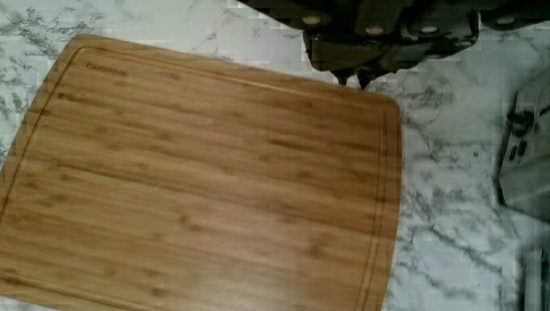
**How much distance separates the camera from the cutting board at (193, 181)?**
17.2 inches.

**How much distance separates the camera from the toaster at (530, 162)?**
15.1 inches.

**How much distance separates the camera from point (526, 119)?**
16.4 inches.

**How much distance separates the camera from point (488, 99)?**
19.2 inches.

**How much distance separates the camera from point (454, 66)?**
19.7 inches.

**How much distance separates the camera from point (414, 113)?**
19.0 inches.

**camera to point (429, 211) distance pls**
17.6 inches.

